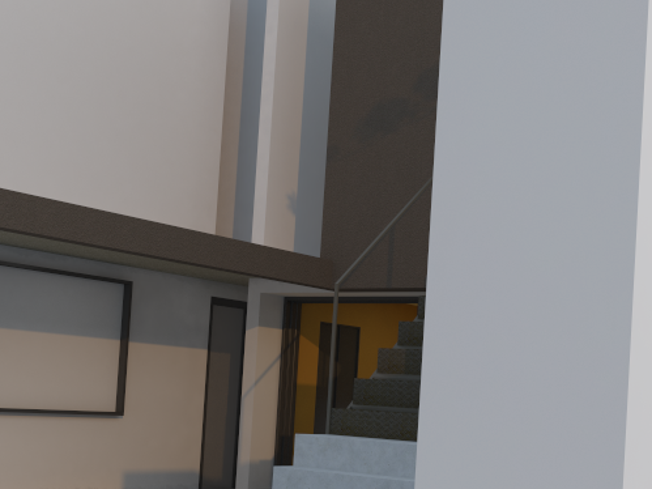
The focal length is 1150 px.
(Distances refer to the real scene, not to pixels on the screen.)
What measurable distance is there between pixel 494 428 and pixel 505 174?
1.75ft

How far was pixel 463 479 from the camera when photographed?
239 centimetres

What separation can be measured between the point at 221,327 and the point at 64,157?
8.51ft

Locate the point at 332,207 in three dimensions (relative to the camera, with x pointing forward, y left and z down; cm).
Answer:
(1071, -7, -34)

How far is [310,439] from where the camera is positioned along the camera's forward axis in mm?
7566

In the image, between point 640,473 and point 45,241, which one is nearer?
point 640,473

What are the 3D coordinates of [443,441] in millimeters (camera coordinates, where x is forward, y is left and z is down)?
(2433, -251, 420)

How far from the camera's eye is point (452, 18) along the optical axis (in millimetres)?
2580

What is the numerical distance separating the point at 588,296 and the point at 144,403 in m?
9.50

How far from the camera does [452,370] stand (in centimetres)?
245

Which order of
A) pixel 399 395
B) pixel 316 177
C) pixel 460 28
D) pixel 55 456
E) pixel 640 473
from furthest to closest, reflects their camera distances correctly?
pixel 316 177
pixel 55 456
pixel 399 395
pixel 460 28
pixel 640 473

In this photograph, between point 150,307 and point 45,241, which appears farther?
point 150,307

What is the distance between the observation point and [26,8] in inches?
415

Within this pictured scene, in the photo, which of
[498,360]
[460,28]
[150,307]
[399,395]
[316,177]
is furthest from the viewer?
[316,177]

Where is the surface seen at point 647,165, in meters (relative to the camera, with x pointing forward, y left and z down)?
(2.28, -0.64, -0.16)

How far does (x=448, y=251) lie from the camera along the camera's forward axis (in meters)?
2.50

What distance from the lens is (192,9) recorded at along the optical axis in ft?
39.8

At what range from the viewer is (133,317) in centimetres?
1132

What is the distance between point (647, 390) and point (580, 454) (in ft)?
0.63

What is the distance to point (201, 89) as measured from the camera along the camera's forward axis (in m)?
12.2

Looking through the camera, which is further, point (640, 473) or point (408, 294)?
point (408, 294)

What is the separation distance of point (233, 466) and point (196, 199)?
9.43 ft

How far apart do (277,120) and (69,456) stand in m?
3.87
